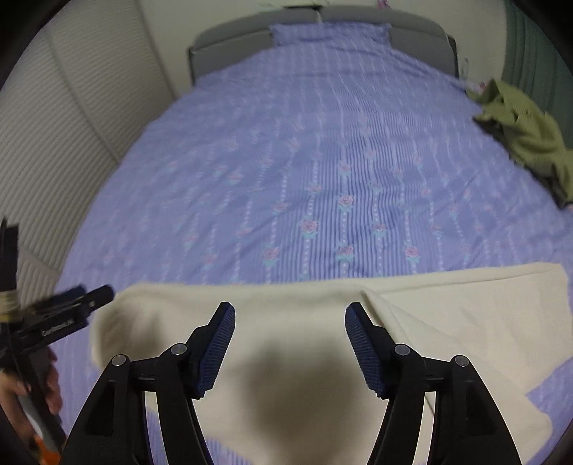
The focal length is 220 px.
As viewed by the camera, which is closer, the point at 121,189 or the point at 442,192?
the point at 442,192

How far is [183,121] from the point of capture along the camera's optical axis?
0.665m

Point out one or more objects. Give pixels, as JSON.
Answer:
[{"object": "olive garment", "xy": [526, 136]}]

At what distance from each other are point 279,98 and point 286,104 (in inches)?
2.92

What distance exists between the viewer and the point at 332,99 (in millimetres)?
542

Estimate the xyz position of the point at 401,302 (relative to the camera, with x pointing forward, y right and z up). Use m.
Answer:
(0.240, 0.139, -0.072)

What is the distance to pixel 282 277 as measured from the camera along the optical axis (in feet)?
0.949

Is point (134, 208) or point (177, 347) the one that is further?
point (134, 208)

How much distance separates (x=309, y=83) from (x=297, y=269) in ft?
2.356

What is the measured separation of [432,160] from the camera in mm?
363

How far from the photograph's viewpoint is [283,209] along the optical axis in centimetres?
34.7

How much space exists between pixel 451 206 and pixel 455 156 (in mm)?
176

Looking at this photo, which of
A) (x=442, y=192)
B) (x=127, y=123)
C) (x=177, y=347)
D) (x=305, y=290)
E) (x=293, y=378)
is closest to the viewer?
(x=177, y=347)

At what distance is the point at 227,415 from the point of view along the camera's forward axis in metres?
0.203

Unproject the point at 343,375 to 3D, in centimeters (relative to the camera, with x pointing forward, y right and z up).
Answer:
(21.3, 6.2, -14.8)

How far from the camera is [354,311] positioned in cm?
10.0

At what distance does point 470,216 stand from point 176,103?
4.198ft

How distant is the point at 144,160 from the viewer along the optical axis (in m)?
0.574
